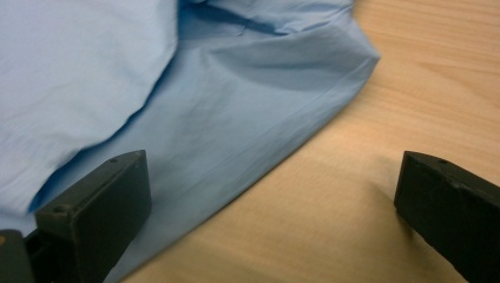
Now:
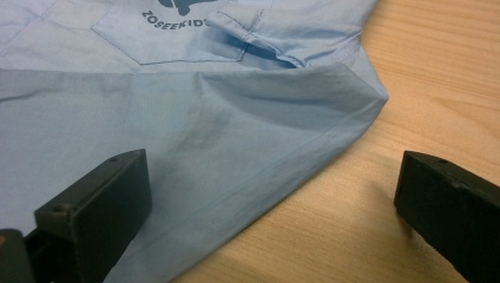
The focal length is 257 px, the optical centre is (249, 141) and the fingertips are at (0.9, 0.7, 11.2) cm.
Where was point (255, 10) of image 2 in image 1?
out of view
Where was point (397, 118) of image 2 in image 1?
[388, 82]
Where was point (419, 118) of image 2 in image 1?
[407, 81]
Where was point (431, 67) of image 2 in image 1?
[416, 37]
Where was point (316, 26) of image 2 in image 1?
[311, 0]
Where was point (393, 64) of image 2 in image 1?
[382, 35]
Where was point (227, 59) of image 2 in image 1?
[229, 35]
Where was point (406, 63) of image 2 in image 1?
[394, 33]
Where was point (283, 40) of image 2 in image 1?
[281, 14]
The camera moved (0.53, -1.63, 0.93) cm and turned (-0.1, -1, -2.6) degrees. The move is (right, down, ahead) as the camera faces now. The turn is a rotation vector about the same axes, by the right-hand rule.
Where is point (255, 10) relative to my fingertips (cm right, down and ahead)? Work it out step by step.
Match in image 1: out of view, so can't triangulate
Depth by eye: about 12.2 cm
Right of the camera = (x - centre x) * depth / focal length = (255 - 249) * 12.2 / 257 = 0.3 cm
Down from the camera = (y - centre y) * depth / focal length = (10 - 141) * 12.2 / 257 = -6.2 cm
From the fingertips = (right, down, depth) - fingertips = (0.3, -6.2, 12.2) - (0.9, 0.7, 11.2) = (-0.6, -6.9, 1.0) cm
Between the fingers? no
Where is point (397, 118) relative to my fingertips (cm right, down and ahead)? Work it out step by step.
Match in image 1: (388, 82)
Lens distortion: small
Without the rotation = (388, 82) rotated by (0.1, 1, 2.6) degrees = (396, 87)
Shift in y = 87 - 118 = -31 px
Pixels from centre = 87 - 141 = -54 px
Depth = (focal length * move down - pixels from centre * move ahead) / shift = (257 * (-1.63) - (-54) * 0.93) / (-31) = (-418.91 - (-50.22)) / (-31) = -368.69 / (-31) = 11.9 cm
Right of the camera = (x - centre x) * depth / focal length = (397 - 249) * 11.9 / 257 = 6.9 cm
Down from the camera = (y - centre y) * depth / focal length = (118 - 141) * 11.9 / 257 = -1.1 cm
From the fingertips = (right, down, depth) - fingertips = (6.9, -1.1, 11.9) - (0.9, 0.7, 11.2) = (6.0, -1.8, 0.7) cm
Between the fingers? no
